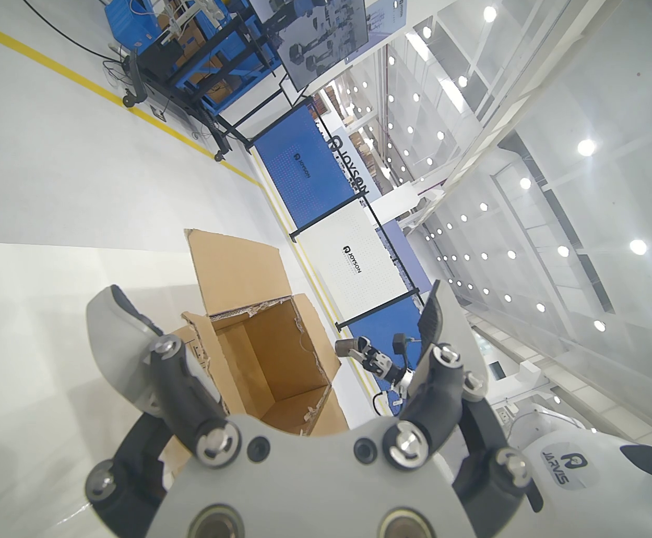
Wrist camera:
<question>Let me know how far beyond point (x=282, y=276) point (x=526, y=160) sits along the viewing direction.</question>
<answer>approx. 3.95 metres</answer>
<question>How far off is point (x=487, y=55) from point (x=316, y=144)?</question>
<answer>approx. 3.30 metres</answer>
<question>Estimate the real-world distance between point (x=282, y=276) and point (x=251, y=175).</question>
<answer>approx. 3.00 metres</answer>
<question>Which is farther out, point (x=206, y=42) or point (x=109, y=223)?</question>
<answer>point (x=206, y=42)</answer>
<question>So how far is point (x=526, y=160) from point (x=206, y=42)?</question>
<answer>approx. 5.32 metres</answer>
<question>Looking at this photo, what's the depth of point (x=316, y=144)?</question>
<answer>approx. 3.26 metres</answer>
<question>how far away is point (x=251, y=175) from the camera in this shot</question>
<answer>approx. 3.18 metres</answer>
